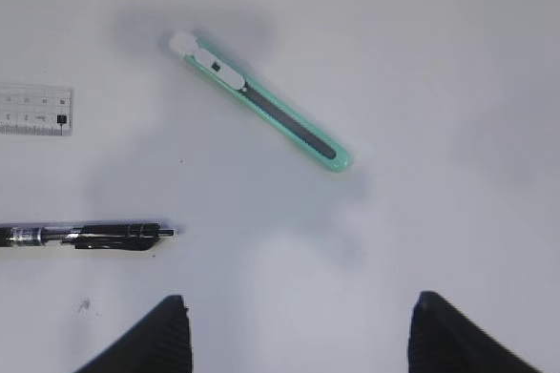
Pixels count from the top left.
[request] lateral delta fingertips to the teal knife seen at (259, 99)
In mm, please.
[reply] 19 mm left or so.
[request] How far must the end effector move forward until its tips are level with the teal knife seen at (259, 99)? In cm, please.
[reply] Roughly 18.2 cm ahead of the tips.
